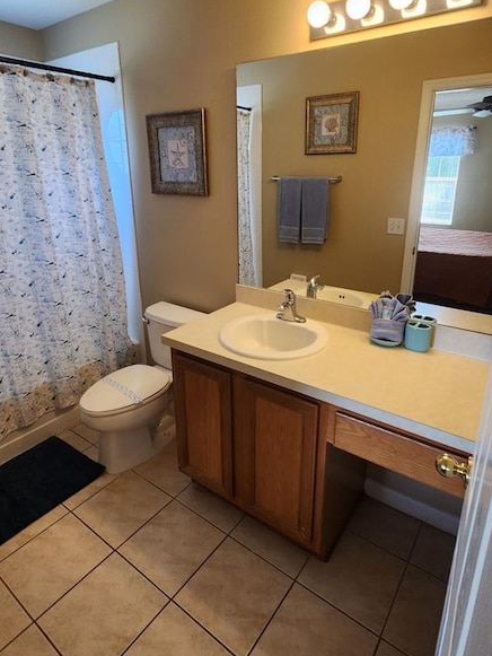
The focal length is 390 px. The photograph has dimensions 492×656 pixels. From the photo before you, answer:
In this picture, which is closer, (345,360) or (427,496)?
(345,360)

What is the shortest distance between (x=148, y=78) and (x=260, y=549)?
2.36 meters

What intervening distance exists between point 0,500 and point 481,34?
275cm

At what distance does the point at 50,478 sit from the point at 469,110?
2471 mm

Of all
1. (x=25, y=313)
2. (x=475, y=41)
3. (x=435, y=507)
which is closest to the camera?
(x=475, y=41)

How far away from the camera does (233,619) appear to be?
4.88ft

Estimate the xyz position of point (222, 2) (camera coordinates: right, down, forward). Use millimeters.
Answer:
(-104, -1464, 1596)

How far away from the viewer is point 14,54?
2333 mm

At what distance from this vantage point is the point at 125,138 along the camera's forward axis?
2257 mm

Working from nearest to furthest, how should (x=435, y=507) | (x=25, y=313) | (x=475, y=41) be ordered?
(x=475, y=41) < (x=435, y=507) < (x=25, y=313)

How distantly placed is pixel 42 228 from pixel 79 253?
254 mm

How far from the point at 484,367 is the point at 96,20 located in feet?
8.76

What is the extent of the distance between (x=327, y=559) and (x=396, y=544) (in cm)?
31

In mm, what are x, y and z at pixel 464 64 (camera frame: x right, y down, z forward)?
(727, -879, 1189)

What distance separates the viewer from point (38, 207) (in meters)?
2.03

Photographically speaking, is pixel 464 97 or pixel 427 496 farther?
pixel 427 496

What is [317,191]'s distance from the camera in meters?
1.62

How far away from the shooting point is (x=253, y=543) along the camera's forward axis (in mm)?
1740

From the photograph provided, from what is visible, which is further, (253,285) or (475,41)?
(253,285)

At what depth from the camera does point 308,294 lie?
5.84ft

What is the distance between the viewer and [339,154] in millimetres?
1517

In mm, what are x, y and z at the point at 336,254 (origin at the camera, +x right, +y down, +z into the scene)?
(395, -329, 1657)

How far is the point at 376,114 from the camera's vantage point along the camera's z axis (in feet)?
4.55
